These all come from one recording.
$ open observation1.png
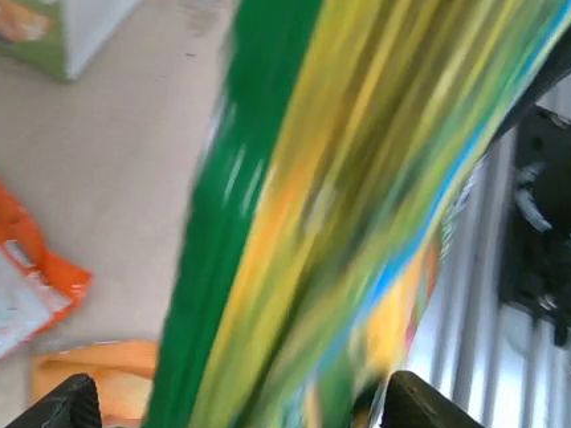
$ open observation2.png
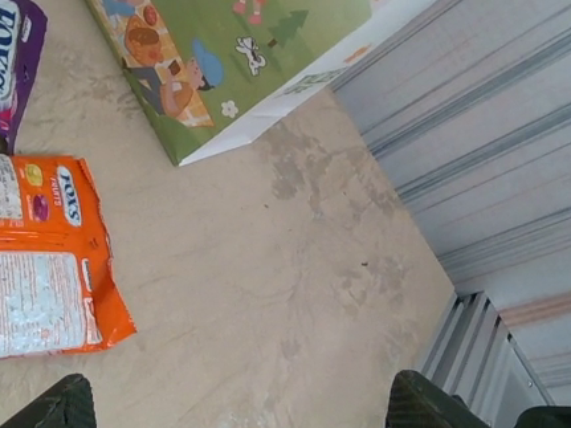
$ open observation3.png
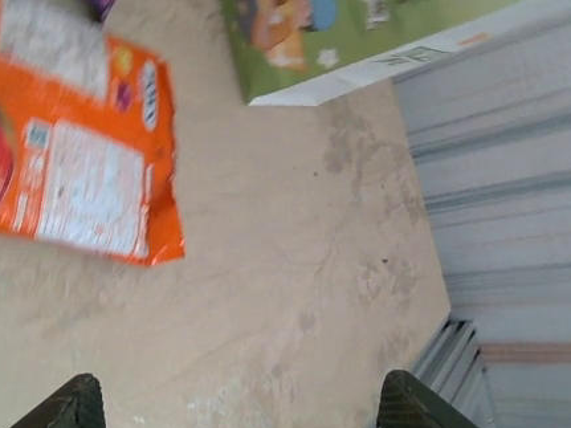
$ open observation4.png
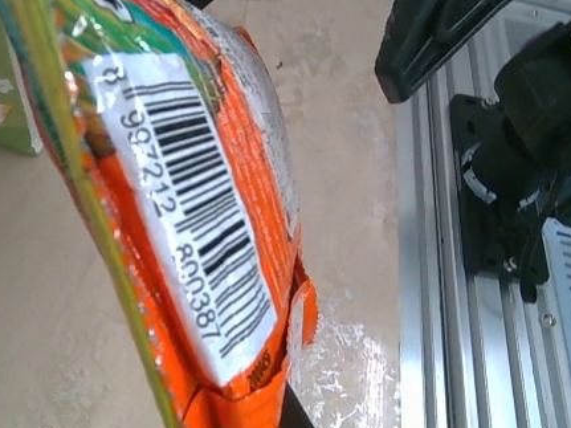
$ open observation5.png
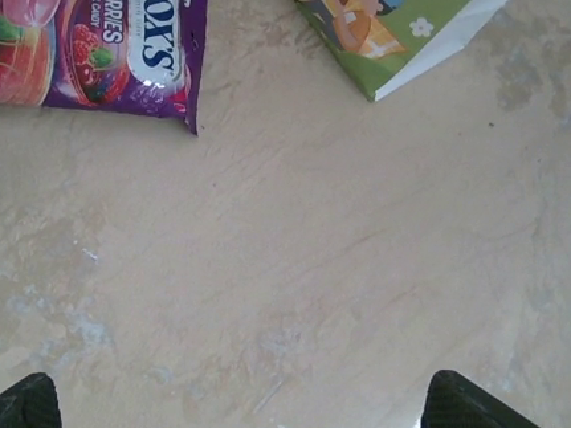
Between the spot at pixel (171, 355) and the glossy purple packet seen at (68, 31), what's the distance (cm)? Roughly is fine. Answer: About 20 cm.
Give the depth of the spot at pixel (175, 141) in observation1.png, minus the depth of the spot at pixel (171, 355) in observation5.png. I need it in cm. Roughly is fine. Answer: 10 cm.
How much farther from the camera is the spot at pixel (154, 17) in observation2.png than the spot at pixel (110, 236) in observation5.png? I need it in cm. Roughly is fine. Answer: 8 cm.
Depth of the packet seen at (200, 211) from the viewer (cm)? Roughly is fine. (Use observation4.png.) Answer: About 5 cm.
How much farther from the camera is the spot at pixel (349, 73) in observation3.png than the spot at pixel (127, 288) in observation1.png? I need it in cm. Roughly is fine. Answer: 6 cm.
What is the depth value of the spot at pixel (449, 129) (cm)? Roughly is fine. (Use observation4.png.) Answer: About 53 cm.
